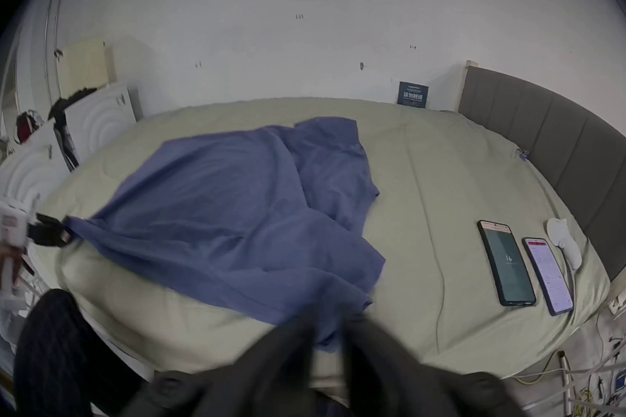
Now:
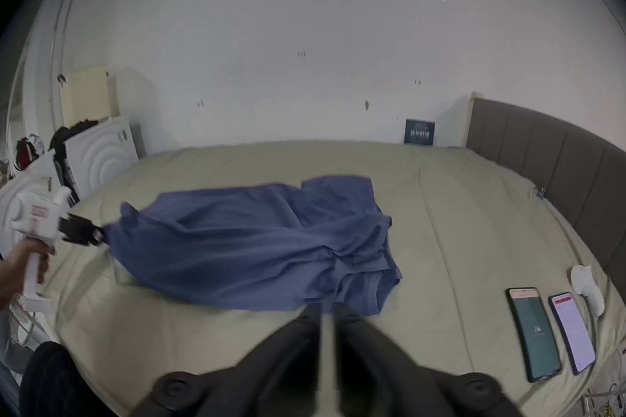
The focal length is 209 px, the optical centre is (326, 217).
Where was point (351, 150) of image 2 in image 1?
[343, 106]
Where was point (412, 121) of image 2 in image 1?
[405, 83]
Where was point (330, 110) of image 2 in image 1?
[326, 70]
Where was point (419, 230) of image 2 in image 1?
[399, 165]
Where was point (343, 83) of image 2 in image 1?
[339, 45]
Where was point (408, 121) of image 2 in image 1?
[402, 83]
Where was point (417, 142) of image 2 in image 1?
[410, 104]
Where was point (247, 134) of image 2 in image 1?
[244, 92]
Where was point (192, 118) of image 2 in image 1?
[190, 79]
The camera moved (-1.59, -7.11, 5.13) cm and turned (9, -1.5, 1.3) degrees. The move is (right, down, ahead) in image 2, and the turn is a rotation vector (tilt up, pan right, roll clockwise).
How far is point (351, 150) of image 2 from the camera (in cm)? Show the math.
Match in image 1: (343, 106)
Lens distortion: too large to triangulate
Depth by eye ~ 82.4 cm
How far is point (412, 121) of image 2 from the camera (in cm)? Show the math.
Match in image 1: (405, 83)
Lens distortion: too large to triangulate
Depth by eye ~ 101.0 cm
